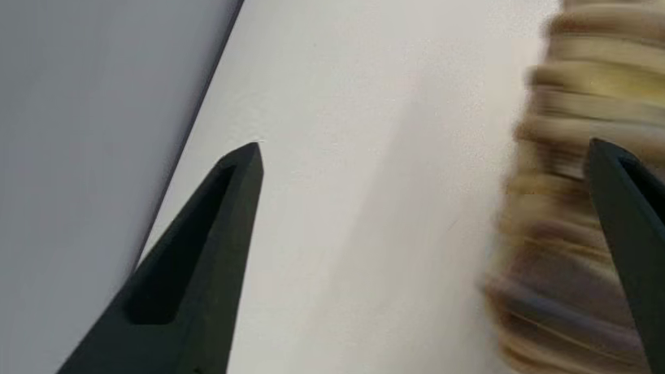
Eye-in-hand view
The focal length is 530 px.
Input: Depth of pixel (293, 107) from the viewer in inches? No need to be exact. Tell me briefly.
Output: 9 inches from the camera.
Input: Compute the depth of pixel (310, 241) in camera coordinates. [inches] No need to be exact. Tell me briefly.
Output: About 9 inches from the camera.
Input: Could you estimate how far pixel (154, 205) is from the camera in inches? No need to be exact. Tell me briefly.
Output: Roughly 10 inches.
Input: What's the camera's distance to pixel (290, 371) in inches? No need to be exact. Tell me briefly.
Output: 9 inches from the camera.
